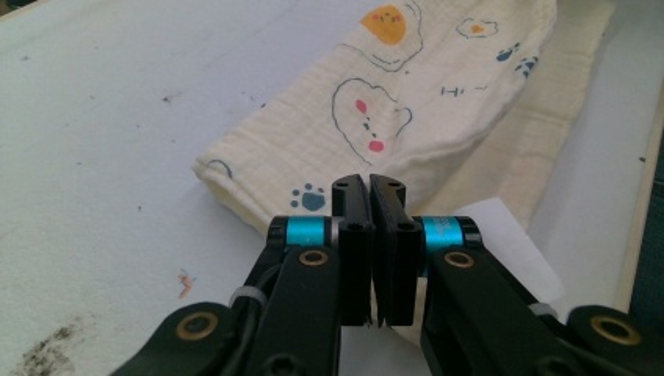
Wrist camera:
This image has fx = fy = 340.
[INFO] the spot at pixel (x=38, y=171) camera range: 196 millimeters.
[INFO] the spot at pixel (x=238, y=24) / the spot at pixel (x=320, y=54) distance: 87 millimeters.
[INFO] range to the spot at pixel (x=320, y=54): 242 millimeters.
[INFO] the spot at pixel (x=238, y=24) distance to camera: 279 millimeters.
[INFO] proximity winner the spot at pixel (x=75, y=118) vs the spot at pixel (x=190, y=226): The spot at pixel (x=190, y=226).
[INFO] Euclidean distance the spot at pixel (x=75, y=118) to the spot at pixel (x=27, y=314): 133 millimeters.
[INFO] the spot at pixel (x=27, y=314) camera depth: 144 millimeters.
